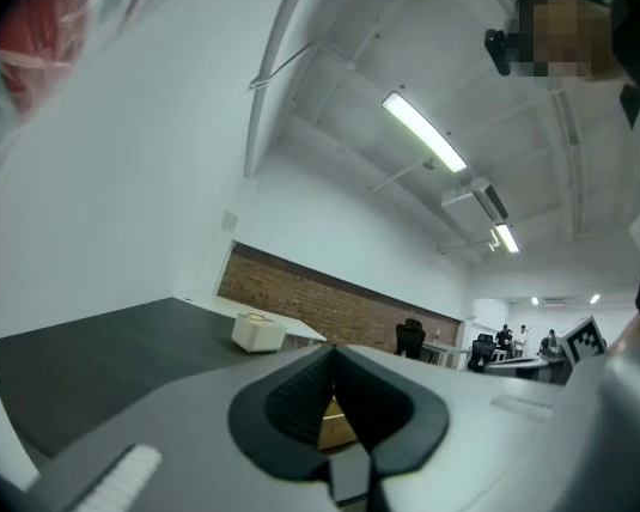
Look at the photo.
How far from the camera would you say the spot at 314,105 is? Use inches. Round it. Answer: ~74 inches
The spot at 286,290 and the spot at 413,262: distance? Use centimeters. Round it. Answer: ~231 centimeters
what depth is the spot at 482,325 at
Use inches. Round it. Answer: ~156 inches
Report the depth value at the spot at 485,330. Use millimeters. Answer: ~4106 millimeters
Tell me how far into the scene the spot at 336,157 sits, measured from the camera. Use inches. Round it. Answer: ~98 inches
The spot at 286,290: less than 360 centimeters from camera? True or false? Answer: true
